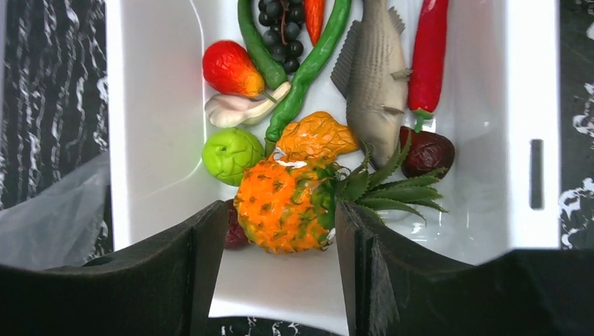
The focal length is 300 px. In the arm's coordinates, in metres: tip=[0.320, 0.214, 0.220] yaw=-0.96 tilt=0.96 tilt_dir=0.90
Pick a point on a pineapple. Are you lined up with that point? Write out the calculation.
Pineapple: at (289, 190)
Spot straight below the gripper: (355, 189)
Error right in the picture ≈ -0.038 m
Error up in the picture ≈ 0.003 m
Picture right, in the arm's axes = (cos(yaw), sin(yaw)) = (cos(-0.96), sin(-0.96)) = (0.574, -0.819)
Picture up, in the arm's axes = (-sin(yaw), cos(yaw)) = (0.819, 0.574)
Move = error right * picture right + error up * picture up = -0.038 * (0.574, -0.819) + 0.003 * (0.819, 0.574) = (-0.019, 0.033) m
Goal = tip + move = (0.320, 0.214) + (-0.019, 0.033) = (0.301, 0.247) m
Distance to move = sqrt((-0.019)^2 + 0.033^2) = 0.038 m
Lined up (within 0.02 m)? 0.038 >= 0.02, so no
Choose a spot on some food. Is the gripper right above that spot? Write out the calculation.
Food: at (234, 150)
Spot straight below the gripper: (355, 189)
Error right in the picture ≈ -0.113 m
Error up in the picture ≈ 0.044 m
Picture right, in the arm's axes = (cos(yaw), sin(yaw)) = (cos(-0.96), sin(-0.96)) = (0.574, -0.819)
Picture up, in the arm's axes = (-sin(yaw), cos(yaw)) = (0.819, 0.574)
Move = error right * picture right + error up * picture up = -0.113 * (0.574, -0.819) + 0.044 * (0.819, 0.574) = (-0.029, 0.118) m
Goal = tip + move = (0.320, 0.214) + (-0.029, 0.118) = (0.291, 0.332) m
Distance to move = sqrt((-0.029)^2 + 0.118^2) = 0.122 m
Lined up (within 0.02 m)? 0.122 >= 0.02, so no
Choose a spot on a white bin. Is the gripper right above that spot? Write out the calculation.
White bin: at (496, 112)
Spot straight below the gripper: (355, 189)
Error right in the picture ≈ 0.109 m
Error up in the picture ≈ 0.052 m
Picture right, in the arm's axes = (cos(yaw), sin(yaw)) = (cos(-0.96), sin(-0.96)) = (0.574, -0.819)
Picture up, in the arm's axes = (-sin(yaw), cos(yaw)) = (0.819, 0.574)
Move = error right * picture right + error up * picture up = 0.109 * (0.574, -0.819) + 0.052 * (0.819, 0.574) = (0.105, -0.059) m
Goal = tip + move = (0.320, 0.214) + (0.105, -0.059) = (0.425, 0.155) m
Distance to move = sqrt(0.105^2 + (-0.059)^2) = 0.120 m
Lined up (within 0.02 m)? 0.120 >= 0.02, so no
